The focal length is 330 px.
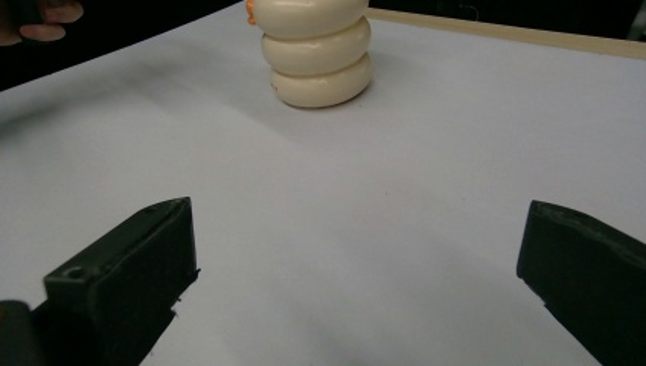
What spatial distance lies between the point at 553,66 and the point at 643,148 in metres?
0.128

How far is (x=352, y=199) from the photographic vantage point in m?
0.226

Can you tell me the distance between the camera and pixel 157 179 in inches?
10.79

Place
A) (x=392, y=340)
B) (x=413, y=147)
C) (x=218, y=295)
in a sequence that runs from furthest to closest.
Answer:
(x=413, y=147)
(x=218, y=295)
(x=392, y=340)

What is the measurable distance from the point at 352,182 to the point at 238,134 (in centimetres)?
12.7

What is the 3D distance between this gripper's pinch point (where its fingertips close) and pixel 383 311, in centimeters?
8.2

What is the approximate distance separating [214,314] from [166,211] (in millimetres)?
120

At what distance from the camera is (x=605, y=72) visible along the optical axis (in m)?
0.291

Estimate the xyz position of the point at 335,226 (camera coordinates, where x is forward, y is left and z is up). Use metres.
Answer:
(0.210, -0.008, -0.028)

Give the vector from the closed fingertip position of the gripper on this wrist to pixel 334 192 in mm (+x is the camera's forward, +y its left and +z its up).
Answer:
(120, 1, 0)

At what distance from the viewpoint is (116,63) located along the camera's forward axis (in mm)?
497

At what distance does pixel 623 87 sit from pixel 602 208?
0.151 metres

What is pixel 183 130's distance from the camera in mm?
325

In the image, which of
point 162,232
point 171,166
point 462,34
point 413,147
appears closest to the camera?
point 162,232

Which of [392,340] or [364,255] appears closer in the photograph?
[392,340]

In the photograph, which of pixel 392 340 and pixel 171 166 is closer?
pixel 392 340

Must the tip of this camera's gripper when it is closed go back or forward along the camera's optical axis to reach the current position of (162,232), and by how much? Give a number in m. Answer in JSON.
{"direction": "back", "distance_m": 0.039}

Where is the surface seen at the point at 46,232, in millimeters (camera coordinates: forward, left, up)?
(247, 207, -37)

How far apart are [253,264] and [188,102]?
244 millimetres

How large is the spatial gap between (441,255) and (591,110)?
0.615 feet

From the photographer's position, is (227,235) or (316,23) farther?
(316,23)

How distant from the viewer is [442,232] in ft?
0.640

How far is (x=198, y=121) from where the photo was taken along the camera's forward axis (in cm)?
33.4

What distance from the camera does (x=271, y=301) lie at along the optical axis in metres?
0.179

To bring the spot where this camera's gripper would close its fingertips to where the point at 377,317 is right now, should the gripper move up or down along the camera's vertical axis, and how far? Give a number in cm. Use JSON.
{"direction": "down", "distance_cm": 6.1}

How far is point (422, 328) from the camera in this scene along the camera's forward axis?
0.516ft

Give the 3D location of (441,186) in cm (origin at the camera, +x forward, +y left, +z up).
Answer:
(22.1, -7.9, -0.3)
